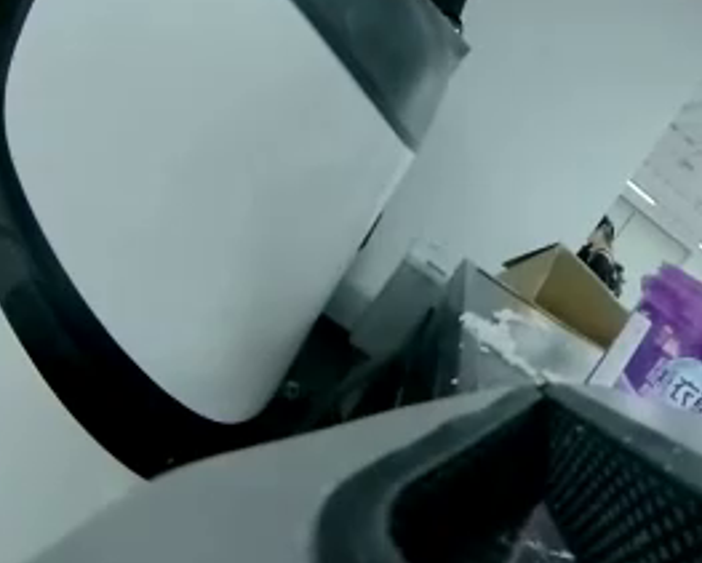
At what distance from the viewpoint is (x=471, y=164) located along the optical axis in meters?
1.338

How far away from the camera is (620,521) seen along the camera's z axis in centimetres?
7.1

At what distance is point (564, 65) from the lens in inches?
44.99

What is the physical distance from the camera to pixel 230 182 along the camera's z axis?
253 mm

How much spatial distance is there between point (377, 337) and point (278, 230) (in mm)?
955

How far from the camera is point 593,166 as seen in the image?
4.098 feet

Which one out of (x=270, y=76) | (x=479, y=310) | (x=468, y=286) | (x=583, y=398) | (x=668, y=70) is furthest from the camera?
(x=668, y=70)

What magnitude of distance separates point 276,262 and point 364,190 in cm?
8.1

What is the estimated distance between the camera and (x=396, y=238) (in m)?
1.478

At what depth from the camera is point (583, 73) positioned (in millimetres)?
1137

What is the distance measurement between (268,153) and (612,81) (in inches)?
57.20

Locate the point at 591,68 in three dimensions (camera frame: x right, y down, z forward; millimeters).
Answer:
(815, -771, 1123)

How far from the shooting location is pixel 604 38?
1.069m

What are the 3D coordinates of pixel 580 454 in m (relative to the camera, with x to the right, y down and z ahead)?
(0.051, 0.045, 0.086)

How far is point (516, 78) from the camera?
1.202m

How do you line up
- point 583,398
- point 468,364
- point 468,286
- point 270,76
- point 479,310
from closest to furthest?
point 583,398
point 270,76
point 468,364
point 479,310
point 468,286

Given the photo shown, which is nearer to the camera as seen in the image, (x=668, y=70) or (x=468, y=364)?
(x=468, y=364)

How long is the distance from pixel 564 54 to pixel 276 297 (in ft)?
4.527

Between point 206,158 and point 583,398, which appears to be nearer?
point 583,398

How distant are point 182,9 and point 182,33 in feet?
0.042

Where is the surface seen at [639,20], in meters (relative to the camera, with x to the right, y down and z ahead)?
(0.994, -0.975, 1.004)

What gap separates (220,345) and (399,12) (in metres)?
0.266

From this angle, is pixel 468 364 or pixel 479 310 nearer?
pixel 468 364
